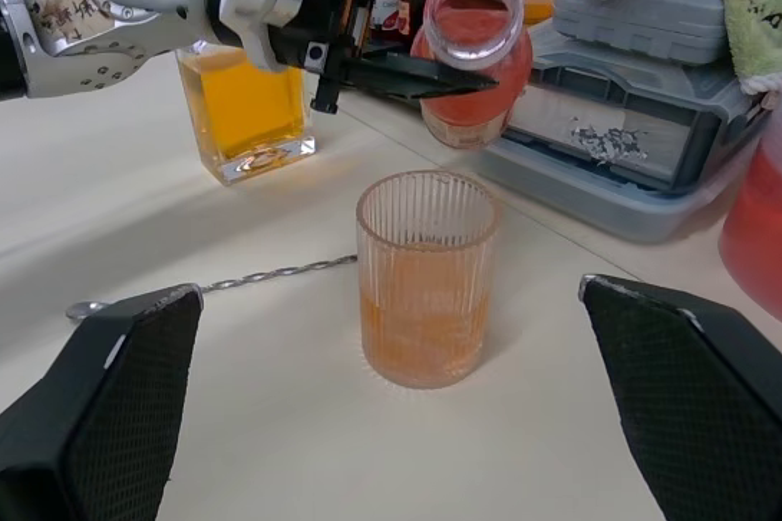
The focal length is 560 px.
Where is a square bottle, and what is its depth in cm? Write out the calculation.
Location: (243, 108)
Opposite edges: (193, 123), (306, 97)
Apparent size = sqrt((306 - 193)**2 + (123 - 97)**2) = 116 px
Physical size ~ 9.2 cm
Depth = focal length * physical size / apparent size = 560 * 9.2 / 116 = 44.4 cm
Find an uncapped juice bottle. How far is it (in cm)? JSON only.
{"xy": [471, 52], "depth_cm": 26.0}
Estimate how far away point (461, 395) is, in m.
0.294
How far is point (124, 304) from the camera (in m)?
0.081
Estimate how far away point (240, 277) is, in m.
0.365
